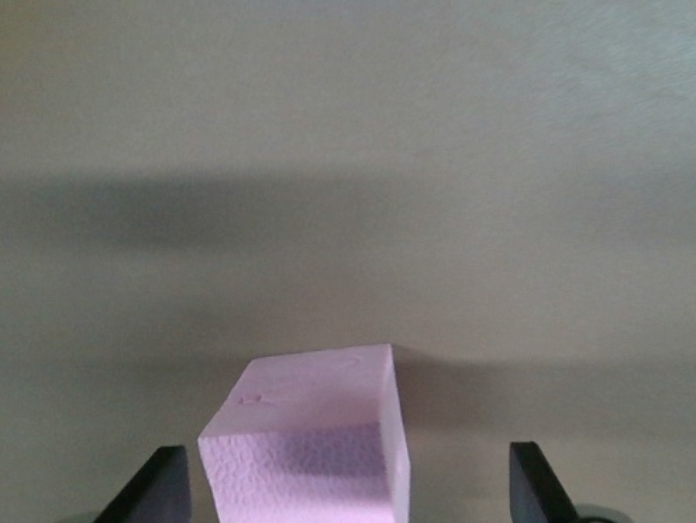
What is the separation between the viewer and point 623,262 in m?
0.21

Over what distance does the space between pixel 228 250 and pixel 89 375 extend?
9.2 centimetres

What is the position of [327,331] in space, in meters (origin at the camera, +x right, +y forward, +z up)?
(-0.008, 0.234, -0.030)

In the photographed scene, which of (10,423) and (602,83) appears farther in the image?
(10,423)

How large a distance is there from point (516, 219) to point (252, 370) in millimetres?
123

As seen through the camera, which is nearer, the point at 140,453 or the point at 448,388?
the point at 448,388

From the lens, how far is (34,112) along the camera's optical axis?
0.23m

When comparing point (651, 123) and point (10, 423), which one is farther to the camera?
point (10, 423)

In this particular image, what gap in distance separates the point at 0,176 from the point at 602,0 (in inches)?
9.89

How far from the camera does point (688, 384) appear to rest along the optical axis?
215mm

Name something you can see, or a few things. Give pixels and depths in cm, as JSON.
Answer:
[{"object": "pink block", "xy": [313, 468], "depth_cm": 17.3}]

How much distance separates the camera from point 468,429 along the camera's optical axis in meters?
0.23

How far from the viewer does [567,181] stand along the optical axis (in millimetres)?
204

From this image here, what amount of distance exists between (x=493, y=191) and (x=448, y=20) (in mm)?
66

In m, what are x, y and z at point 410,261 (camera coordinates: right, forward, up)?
(0.026, 0.221, 0.000)

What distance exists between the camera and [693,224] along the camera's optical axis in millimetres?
201

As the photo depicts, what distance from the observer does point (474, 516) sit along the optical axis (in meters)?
0.24

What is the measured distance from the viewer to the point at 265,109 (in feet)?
0.71
